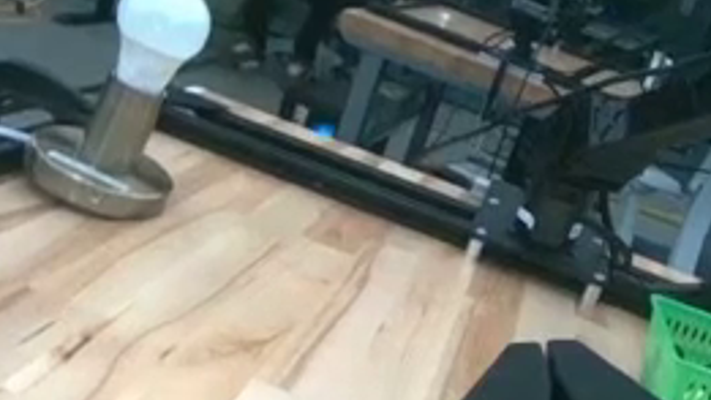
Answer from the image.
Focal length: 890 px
How far is the surface at (276, 268) from where the picture was taken? Use m. Leave out the unit.
0.613
How far is the surface at (281, 202) from where the picture was taken? Use m. Leave out the unit.
0.738
how far away is the surface at (325, 265) from the surface at (216, 202)
Use m. Leave out the unit.
0.109
Find the real distance, not the image one, between the surface at (281, 202) and the surface at (276, 268). Use m. Leave out the unit.
0.133
Please report the distance between the lens and the surface at (134, 213). Use m. Leave out the unit.
0.613
